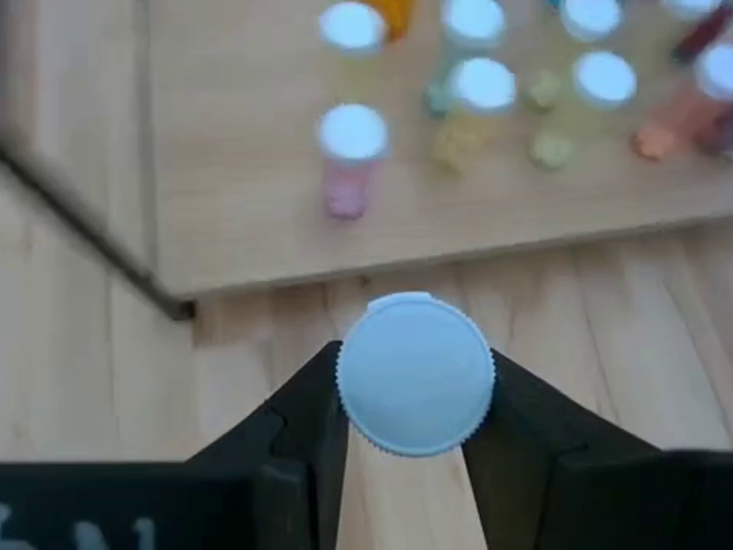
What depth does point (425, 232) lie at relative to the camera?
0.260m

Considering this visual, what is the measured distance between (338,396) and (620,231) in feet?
0.794

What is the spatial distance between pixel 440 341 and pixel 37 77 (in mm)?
360

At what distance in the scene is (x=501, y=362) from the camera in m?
0.093

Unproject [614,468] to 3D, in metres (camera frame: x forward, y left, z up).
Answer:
(0.050, -0.025, -0.020)

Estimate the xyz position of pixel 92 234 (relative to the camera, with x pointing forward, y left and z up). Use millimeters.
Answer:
(163, 93, 14)

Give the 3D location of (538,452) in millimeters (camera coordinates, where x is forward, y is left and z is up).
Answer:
(65, -23, -23)

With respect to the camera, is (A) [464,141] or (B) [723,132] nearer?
(A) [464,141]

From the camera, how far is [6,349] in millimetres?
259

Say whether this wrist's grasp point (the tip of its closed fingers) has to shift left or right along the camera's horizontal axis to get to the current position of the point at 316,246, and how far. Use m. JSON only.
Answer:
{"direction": "left", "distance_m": 0.032}

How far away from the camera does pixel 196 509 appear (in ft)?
0.116

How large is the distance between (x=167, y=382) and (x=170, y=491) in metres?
0.250

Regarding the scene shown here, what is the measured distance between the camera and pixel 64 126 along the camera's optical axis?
30.9 cm

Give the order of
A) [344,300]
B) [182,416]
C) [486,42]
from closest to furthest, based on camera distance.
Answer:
[486,42] < [182,416] < [344,300]

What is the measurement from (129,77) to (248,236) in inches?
6.71

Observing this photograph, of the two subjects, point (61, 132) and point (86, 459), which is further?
point (61, 132)

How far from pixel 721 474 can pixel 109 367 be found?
282mm

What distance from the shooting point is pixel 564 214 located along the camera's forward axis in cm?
27.2

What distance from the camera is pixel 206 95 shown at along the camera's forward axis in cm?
27.5

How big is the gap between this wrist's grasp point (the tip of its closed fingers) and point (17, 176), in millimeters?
109

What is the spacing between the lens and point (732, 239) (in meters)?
0.331

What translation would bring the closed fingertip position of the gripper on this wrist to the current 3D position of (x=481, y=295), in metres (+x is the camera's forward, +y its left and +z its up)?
(0.189, -0.062, 0.007)

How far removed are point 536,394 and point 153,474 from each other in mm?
60

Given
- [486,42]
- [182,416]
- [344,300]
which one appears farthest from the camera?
[344,300]

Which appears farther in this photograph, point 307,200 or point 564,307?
point 564,307

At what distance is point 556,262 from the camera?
31.2cm

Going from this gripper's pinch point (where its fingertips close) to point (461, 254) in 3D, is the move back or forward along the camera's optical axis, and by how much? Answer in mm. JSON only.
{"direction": "forward", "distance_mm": 151}
